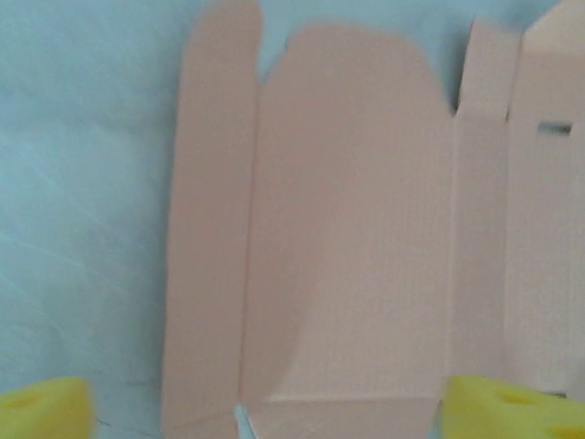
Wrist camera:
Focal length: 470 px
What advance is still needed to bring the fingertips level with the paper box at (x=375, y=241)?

Close to 12.9 cm.

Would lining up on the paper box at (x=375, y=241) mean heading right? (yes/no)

yes

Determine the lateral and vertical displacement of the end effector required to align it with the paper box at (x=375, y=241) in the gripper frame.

Move 5.4 cm to the right and 3.3 cm down.

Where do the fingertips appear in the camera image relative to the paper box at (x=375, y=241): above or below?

In the camera image, the fingertips are below the paper box at (x=375, y=241).

